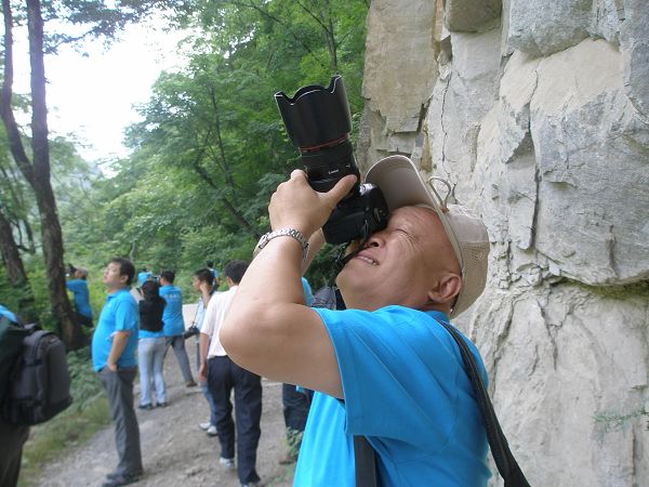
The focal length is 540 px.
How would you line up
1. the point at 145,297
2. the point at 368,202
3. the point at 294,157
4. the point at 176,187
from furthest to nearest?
the point at 176,187
the point at 294,157
the point at 145,297
the point at 368,202

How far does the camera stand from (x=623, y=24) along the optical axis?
2090 mm

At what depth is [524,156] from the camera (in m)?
3.21

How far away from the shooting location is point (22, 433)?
314cm

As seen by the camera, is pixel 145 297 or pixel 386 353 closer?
pixel 386 353

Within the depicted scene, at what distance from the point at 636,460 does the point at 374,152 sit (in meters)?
5.70

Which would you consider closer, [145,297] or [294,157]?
[145,297]

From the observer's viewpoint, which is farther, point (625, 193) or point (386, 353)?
point (625, 193)

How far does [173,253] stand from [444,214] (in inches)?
634

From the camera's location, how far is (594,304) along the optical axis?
2.87 meters

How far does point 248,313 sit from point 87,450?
629 centimetres

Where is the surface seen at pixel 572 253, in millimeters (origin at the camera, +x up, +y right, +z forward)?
(-54, 1300, 2820)

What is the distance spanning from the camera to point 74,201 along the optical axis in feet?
60.0

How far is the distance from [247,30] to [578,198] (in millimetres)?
9796

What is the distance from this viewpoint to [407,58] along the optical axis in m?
6.85

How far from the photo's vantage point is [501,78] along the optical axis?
399cm

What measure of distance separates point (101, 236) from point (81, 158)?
4.25m

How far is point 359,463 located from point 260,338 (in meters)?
0.38

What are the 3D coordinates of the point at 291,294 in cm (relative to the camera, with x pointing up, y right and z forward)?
(-10, -7, 106)

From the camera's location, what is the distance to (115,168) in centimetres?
2100

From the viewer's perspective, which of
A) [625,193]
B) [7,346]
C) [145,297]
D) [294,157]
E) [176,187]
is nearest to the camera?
[625,193]

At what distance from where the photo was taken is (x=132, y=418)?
16.0ft

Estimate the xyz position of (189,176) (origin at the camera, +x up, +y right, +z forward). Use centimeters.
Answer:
(133, -269, 1075)
